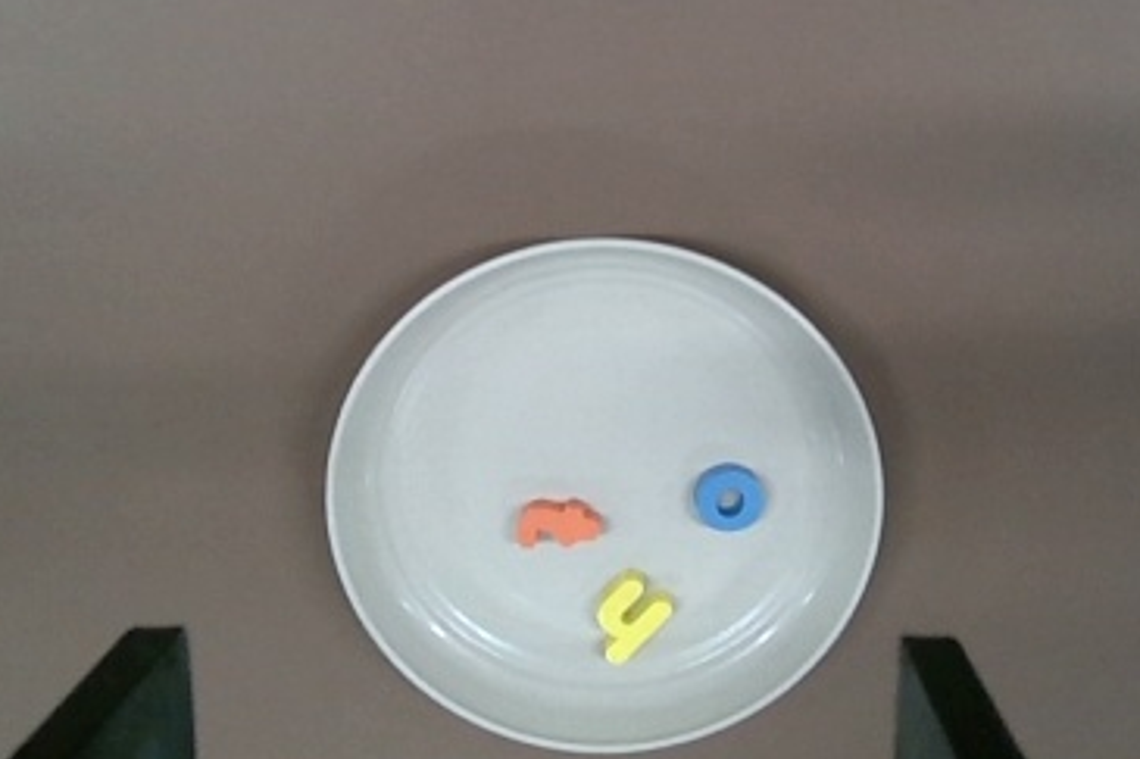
> how wide the plate is? Give it in inches. Number only.
7.8
> i need the depth for the plate
Give it in inches. Number only.
17.4
